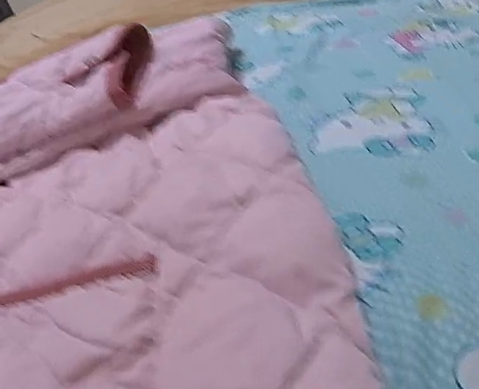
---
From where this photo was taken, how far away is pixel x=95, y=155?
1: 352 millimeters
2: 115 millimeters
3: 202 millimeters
1
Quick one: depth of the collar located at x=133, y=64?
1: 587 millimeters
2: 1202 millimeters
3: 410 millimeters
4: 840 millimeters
3
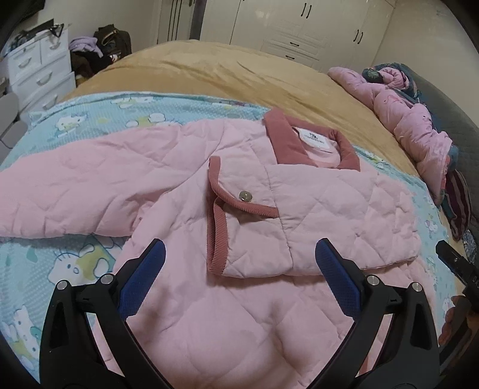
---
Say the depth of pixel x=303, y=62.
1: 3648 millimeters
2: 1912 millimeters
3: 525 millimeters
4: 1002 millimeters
2
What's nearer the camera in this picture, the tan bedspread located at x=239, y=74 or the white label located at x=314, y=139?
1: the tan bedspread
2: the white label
2
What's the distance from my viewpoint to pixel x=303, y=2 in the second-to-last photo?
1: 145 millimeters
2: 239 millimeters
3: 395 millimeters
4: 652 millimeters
4
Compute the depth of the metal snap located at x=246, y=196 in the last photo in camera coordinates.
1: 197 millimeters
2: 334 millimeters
1
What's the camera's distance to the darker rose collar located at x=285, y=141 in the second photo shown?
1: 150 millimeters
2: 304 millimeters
2
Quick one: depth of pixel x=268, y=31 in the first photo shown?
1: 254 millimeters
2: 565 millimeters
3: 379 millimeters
2
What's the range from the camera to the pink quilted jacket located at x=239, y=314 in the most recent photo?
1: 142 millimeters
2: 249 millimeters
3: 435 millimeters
1
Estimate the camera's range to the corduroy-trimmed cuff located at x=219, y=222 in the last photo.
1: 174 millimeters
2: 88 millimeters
1
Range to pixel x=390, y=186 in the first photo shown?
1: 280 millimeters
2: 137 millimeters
1
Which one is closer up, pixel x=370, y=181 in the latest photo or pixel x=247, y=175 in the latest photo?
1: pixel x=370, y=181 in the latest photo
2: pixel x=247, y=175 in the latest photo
2
